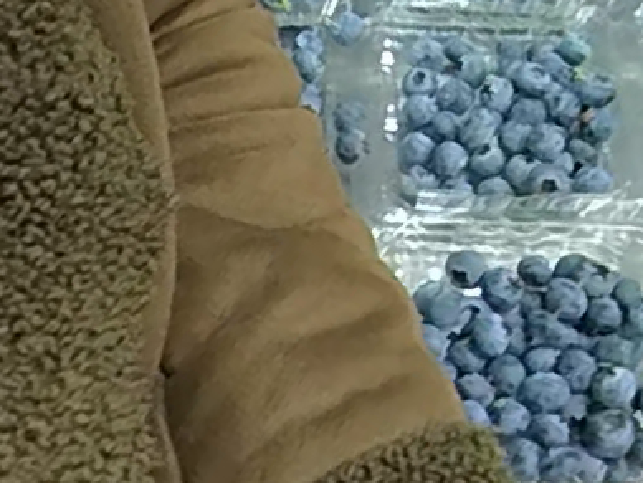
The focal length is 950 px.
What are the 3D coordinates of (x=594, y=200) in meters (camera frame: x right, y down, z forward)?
(0.116, -0.017, 0.399)

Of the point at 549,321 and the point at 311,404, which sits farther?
the point at 549,321

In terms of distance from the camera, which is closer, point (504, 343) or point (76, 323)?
point (76, 323)

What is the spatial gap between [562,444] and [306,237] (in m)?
0.15

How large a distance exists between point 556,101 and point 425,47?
0.234 ft

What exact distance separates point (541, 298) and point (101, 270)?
227 mm

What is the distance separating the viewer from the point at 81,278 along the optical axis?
0.595ft

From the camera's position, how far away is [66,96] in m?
0.17

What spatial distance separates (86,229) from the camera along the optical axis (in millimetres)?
180

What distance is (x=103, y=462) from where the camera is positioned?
0.19 metres

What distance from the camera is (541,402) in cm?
35.6

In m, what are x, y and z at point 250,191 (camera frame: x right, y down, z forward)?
(-0.020, -0.015, 0.273)

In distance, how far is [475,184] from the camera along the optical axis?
0.42 metres

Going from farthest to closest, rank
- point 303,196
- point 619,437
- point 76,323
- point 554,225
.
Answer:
point 554,225
point 619,437
point 303,196
point 76,323

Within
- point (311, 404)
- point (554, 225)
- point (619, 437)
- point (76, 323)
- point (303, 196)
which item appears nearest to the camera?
point (76, 323)

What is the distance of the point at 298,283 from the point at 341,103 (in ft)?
0.60

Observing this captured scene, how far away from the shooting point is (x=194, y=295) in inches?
10.18

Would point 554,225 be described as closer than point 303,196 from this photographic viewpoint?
No

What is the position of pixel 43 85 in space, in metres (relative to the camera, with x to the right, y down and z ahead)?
(-0.049, -0.028, 0.168)

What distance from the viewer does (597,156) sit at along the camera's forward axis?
42.3cm

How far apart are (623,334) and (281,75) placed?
0.17 meters

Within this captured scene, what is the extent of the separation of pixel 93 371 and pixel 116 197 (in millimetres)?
34

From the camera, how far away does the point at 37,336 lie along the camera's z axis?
0.17m
